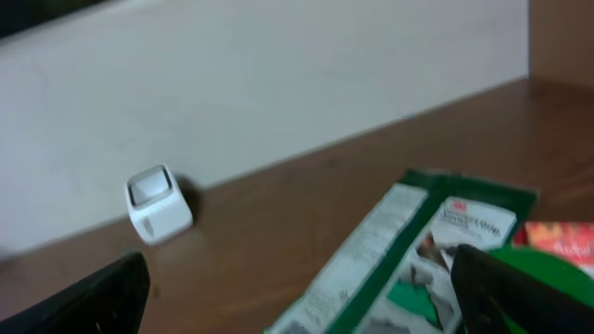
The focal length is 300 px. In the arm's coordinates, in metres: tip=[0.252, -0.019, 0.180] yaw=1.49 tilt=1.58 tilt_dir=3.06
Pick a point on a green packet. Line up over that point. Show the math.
Green packet: at (380, 290)
Where the gripper would land: below the picture
Error right in the picture ~ 0.027 m
Error up in the picture ~ 0.122 m
Picture right, in the arm's axes = (cos(yaw), sin(yaw)) = (cos(1.49), sin(1.49)) = (0.081, 0.997)
Picture up, in the arm's axes = (-sin(yaw), cos(yaw)) = (-0.997, 0.081)
Move = error right * picture right + error up * picture up = 0.027 * (0.081, 0.997) + 0.122 * (-0.997, 0.081) = (-0.119, 0.037) m
Target = tip + move = (0.252, -0.019) + (-0.119, 0.037) = (0.133, 0.018) m
Length of the move = sqrt((-0.119)**2 + 0.037**2) = 0.125 m
Already lined up (within 0.02 m)? 0.125 >= 0.02, so no
